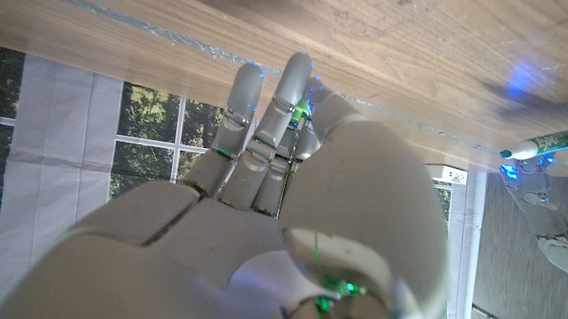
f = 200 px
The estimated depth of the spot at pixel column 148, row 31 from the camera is 21.7 centimetres.
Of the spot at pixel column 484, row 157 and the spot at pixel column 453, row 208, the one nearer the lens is the spot at pixel column 484, row 157.
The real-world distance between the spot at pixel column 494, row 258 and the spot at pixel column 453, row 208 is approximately 99.4 centimetres.
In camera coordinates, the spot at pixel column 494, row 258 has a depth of 132.4 centimetres.
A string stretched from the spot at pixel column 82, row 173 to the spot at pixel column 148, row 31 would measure 34.9 centimetres.
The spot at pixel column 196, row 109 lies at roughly 46.3 centimetres from the camera.
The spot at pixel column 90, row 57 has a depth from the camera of 31.3 centimetres.
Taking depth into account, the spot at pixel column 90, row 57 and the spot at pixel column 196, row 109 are 18.3 centimetres apart.
